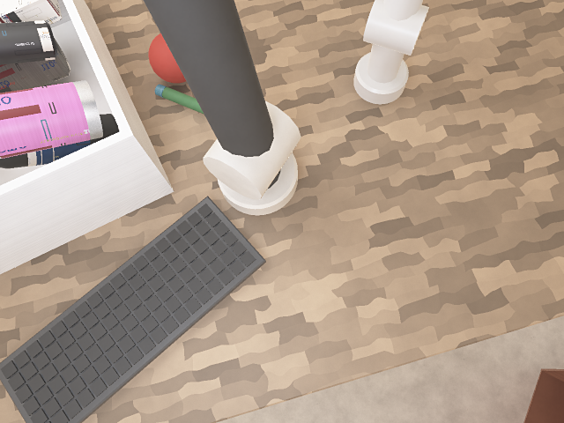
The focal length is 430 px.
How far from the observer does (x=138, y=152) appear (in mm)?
524

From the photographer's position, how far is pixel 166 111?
697 millimetres

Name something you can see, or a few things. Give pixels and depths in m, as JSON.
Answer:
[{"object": "keyboard", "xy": [129, 318], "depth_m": 0.572}]

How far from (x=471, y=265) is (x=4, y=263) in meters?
0.644

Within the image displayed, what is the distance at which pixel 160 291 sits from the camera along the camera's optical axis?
58.3 cm

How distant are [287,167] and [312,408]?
3.296ft

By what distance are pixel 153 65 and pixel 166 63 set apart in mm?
25

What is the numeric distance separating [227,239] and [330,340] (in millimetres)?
194

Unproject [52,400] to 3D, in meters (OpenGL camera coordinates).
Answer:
(-0.288, -0.237, -0.542)

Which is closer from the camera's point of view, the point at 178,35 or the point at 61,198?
the point at 178,35

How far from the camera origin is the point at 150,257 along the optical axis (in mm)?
599

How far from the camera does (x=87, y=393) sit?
0.543m

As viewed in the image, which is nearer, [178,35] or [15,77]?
[178,35]

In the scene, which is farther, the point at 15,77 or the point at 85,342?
the point at 15,77

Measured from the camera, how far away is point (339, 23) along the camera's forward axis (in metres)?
0.743

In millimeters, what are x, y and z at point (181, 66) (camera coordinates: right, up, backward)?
(-89, 129, -386)

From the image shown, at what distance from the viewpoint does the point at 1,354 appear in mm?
580

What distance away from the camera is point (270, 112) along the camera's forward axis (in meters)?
0.528
